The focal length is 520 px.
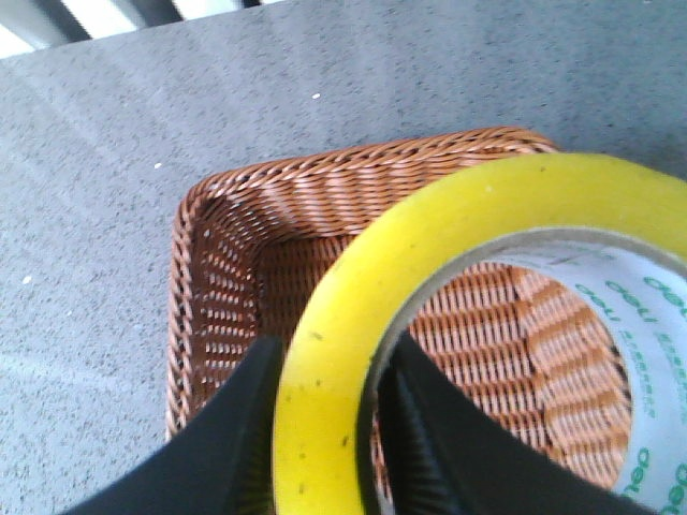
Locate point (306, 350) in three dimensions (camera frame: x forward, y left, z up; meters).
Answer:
(0.089, 0.006, -0.020)

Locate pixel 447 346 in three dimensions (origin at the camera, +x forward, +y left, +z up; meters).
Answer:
(0.340, -0.066, -0.072)

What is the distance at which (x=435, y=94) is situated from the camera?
1.392ft

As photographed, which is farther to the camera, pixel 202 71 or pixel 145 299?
pixel 202 71

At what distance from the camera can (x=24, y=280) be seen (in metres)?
0.418

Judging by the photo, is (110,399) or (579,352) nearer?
(579,352)

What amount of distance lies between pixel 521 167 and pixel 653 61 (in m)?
0.395

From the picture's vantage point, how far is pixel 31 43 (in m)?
0.495

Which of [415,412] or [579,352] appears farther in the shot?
[579,352]

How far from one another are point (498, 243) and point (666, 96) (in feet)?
1.267

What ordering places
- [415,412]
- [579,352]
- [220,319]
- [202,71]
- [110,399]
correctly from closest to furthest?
[415,412] < [579,352] < [220,319] < [110,399] < [202,71]

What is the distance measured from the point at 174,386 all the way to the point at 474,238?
257 mm

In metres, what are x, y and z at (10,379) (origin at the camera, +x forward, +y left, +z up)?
(0.389, 0.245, -0.107)

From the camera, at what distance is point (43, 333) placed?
399mm

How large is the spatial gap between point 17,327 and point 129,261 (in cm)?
9.6

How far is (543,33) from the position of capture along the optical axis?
43.1 cm

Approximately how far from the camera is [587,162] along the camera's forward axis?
0.308 feet

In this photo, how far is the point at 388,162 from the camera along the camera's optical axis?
334mm

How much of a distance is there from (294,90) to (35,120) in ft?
0.779

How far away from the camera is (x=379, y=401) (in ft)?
0.355

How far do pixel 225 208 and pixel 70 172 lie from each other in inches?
7.21

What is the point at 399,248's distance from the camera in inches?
3.56

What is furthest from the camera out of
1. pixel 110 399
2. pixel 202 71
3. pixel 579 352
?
pixel 202 71
